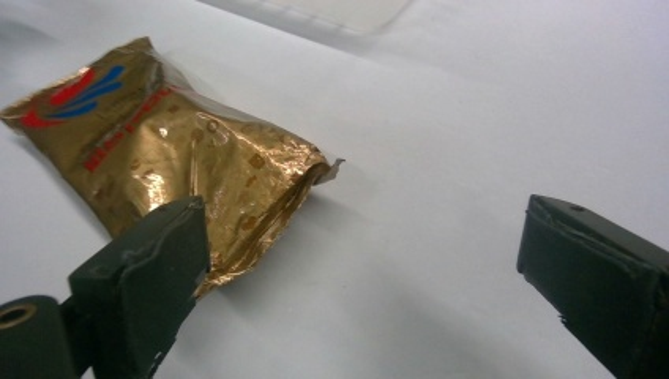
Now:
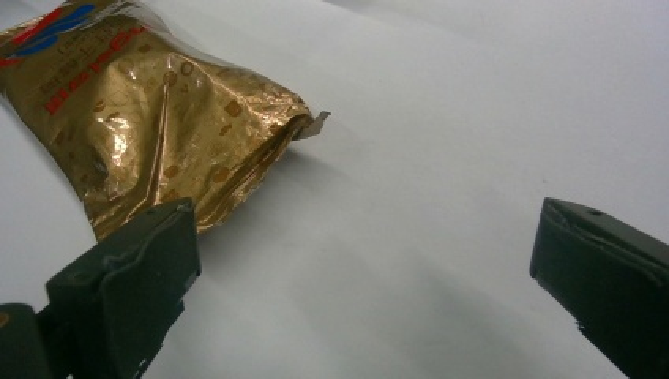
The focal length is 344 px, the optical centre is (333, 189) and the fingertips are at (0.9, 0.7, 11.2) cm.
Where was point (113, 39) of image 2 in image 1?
[145, 101]
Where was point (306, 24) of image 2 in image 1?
[314, 70]
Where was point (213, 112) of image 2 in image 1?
[239, 166]
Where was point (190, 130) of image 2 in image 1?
[218, 182]
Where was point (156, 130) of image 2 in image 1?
[188, 184]
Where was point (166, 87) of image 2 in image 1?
[194, 143]
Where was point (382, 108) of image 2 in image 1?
[390, 148]
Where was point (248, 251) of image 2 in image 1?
[275, 292]
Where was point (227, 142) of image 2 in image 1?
[253, 193]
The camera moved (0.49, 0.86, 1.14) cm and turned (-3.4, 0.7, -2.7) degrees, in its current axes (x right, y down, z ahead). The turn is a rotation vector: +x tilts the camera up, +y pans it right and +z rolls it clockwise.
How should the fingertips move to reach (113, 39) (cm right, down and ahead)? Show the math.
Same point in image 1: (145, 101)
Lens distortion: small
Without the rotation = (145, 101) rotated by (3.4, -0.7, 2.7) degrees = (141, 69)
Disparity in y = 69 − 39 = 30 px
Pixels from centre = 69 − 189 = -120 px
Depth = (focal length × move down − pixels from centre × move ahead) / disparity = (344 × 0.86 − (-120) × 1.14) / 30 = (295.84 − (-136.8)) / 30 = 432.64 / 30 = 14.4 cm
Right of the camera = (x − centre x) × depth / focal length = (113 − 333) × 14.4 / 344 = -9.2 cm
Down from the camera = (y − centre y) × depth / focal length = (39 − 189) × 14.4 / 344 = -6.3 cm
From the fingertips = (right, down, depth) − fingertips = (-9.2, -6.3, 14.4) − (0.9, 0.7, 11.2) = (-10.1, -7.0, 3.2) cm
Between the fingers? no
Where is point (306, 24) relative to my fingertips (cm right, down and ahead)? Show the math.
Same point in image 1: (314, 70)
Lens distortion: small
Without the rotation = (314, 70) rotated by (3.4, -0.7, 2.7) degrees = (316, 46)
Disparity in y = 46 − 24 = 22 px
Pixels from centre = 46 − 189 = -143 px
Depth = (focal length × move down − pixels from centre × move ahead) / disparity = (344 × 0.86 − (-143) × 1.14) / 22 = (295.84 − (-163.02)) / 22 = 458.86 / 22 = 20.9 cm
Right of the camera = (x − centre x) × depth / focal length = (306 − 333) × 20.9 / 344 = -1.6 cm
Down from the camera = (y − centre y) × depth / focal length = (24 − 189) × 20.9 / 344 = -10.0 cm
From the fingertips = (right, down, depth) − fingertips = (-1.6, -10.0, 20.9) − (0.9, 0.7, 11.2) = (-2.5, -10.7, 9.7) cm
Between the fingers? no
